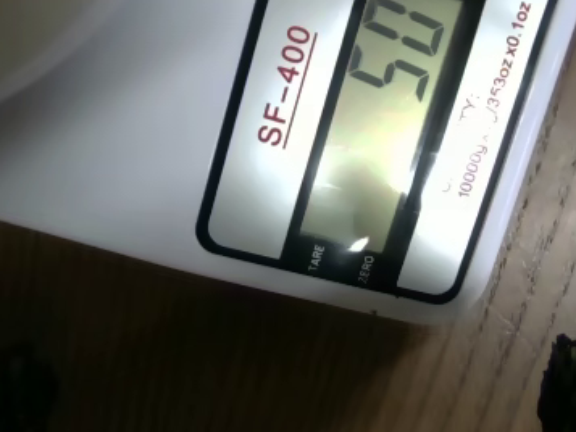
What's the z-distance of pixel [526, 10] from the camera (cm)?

9.9 centimetres.

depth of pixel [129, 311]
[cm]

12.8 centimetres.

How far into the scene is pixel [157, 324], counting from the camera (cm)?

12.8 centimetres.

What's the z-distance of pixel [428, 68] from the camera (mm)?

100 millimetres.

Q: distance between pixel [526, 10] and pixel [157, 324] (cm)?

10.7 centimetres.

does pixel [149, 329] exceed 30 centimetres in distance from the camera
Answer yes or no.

No.

